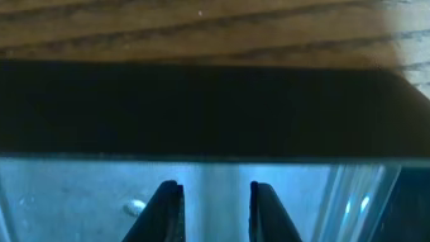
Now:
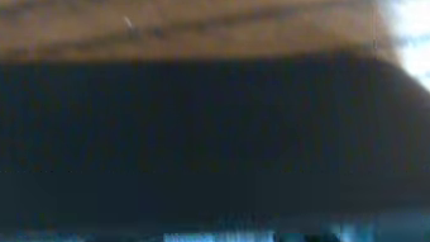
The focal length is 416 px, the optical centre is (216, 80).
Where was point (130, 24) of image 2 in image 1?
[202, 15]
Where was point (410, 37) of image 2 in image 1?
[414, 31]
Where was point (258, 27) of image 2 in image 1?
[297, 19]
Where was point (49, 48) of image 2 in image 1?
[141, 32]
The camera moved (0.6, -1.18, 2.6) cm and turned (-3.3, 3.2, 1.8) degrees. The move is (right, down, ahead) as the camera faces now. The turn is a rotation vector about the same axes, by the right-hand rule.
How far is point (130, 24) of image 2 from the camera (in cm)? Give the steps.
In image 1: (202, 15)
Lens distortion: small
Corrected for the turn = (202, 15) rotated by (3.3, -3.2, -1.8) degrees = (176, -9)
Shift in x = 176 − 130 = 46 px
Pixels from centre = 176 − 216 = -40 px
Depth = (focal length × move right − pixels from centre × move ahead) ÷ shift = (416 × 0.6 − (-40) × 2.6) ÷ 46 = (249.6 − (-104)) ÷ 46 = 353.6 ÷ 46 = 7.7 cm
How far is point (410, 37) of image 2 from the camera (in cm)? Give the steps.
In image 1: (414, 31)
Lens distortion: small
Corrected for the turn = (414, 31) rotated by (3.3, -3.2, -1.8) degrees = (386, 2)
Shift in y = 2 − 37 = -35 px
Pixels from centre = 2 − 80 = -78 px
Depth = (focal length × move down − pixels from centre × move ahead) ÷ shift = (416 × (-1.18) − (-78) × 2.6) ÷ (-35) = (-490.88 − (-202.8)) ÷ (-35) = -288.08 ÷ (-35) = 8.2 cm
